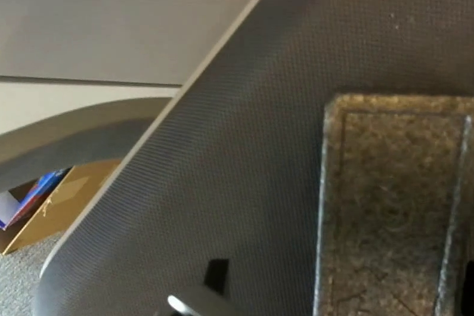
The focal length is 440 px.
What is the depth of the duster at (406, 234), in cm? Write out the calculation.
Real size ≈ 5.2 cm
Opposite edges: (317, 228), (466, 238)
Size in pixels = sqrt((466 - 317)^2 + (238 - 228)^2) = 149 px
Distance from the camera = focal length * real size / size in pixels = 440 * 5.2 / 149 = 15.4 cm
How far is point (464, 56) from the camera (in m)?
0.154
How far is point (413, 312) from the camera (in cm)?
16.2
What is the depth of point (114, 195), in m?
0.200
